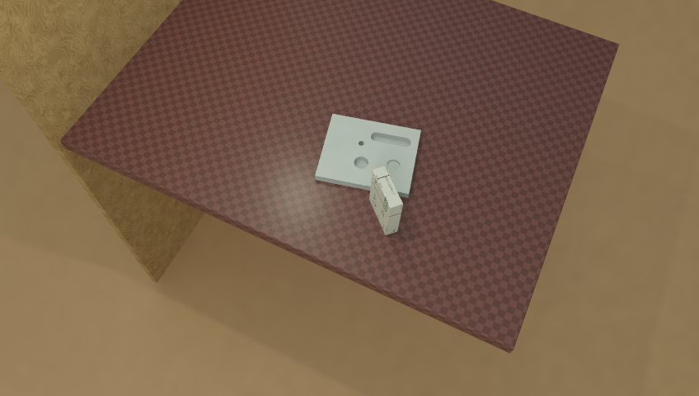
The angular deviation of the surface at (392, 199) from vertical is 89°.
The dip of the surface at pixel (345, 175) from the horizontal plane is 0°.
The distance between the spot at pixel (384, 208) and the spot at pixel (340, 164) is 16 cm.
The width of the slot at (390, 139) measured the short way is 2 cm.
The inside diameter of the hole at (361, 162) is 3 cm.
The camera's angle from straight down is 29°.
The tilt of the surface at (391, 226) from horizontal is 90°.
